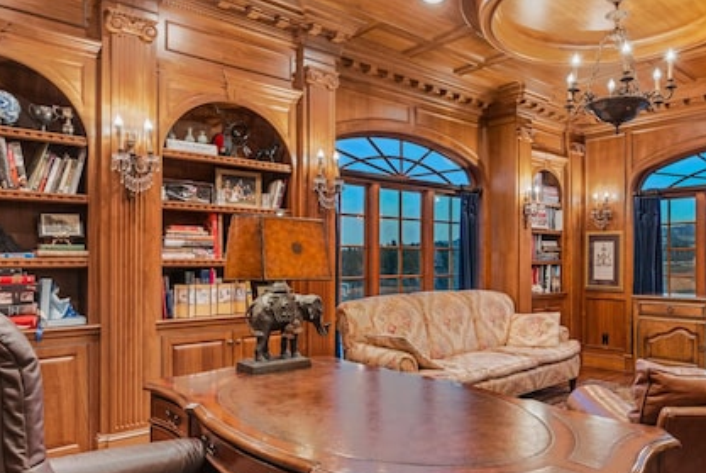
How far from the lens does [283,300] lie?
7.87 feet

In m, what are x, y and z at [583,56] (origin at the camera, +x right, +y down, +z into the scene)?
(2.02, -1.57, 4.68)

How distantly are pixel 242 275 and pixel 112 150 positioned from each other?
1627mm

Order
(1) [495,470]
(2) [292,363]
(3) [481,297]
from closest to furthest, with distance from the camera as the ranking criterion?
(1) [495,470], (2) [292,363], (3) [481,297]

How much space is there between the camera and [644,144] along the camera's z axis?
20.0 feet

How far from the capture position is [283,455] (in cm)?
138

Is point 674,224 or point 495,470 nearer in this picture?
point 495,470

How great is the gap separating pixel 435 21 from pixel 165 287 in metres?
2.76

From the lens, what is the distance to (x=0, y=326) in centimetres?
114

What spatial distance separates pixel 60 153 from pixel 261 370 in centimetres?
203

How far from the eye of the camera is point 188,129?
4053mm

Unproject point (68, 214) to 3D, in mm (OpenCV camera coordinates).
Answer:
(-1661, -125, 3538)

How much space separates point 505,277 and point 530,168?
1.24 metres

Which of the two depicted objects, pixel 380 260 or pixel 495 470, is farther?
pixel 380 260

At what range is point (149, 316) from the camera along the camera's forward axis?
3.55 metres

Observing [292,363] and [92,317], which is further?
[92,317]

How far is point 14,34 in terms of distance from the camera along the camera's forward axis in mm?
3233

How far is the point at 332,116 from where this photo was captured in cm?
440

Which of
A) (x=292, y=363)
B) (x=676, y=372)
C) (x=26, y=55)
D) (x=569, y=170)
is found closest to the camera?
(x=676, y=372)

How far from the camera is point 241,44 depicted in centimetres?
401

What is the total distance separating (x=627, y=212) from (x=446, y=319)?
2.94m

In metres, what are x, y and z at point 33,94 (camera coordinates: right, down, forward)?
(-1.83, -0.82, 3.52)

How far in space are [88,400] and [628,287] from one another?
5468 mm
